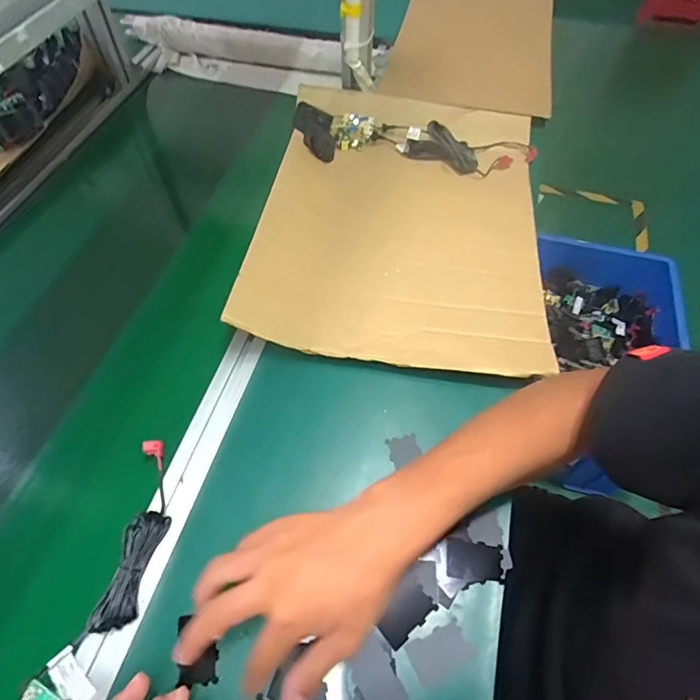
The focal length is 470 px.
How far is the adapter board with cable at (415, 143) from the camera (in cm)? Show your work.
Edges: (293, 127), (530, 163)
True span ≈ 37.3 cm
Span in the image = √((530 - 293)² + (163 - 127)²) = 240 px
Distance = focal length · true span / span in the image = 470 · 37.3 / 240 = 73.0 cm
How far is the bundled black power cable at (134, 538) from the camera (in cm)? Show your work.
Edges: (151, 439), (79, 646)
True span ≈ 20.3 cm
Span in the image = √((151 - 79)² + (646 - 439)²) = 219 px
Distance = focal length · true span / span in the image = 470 · 20.3 / 219 = 43.6 cm
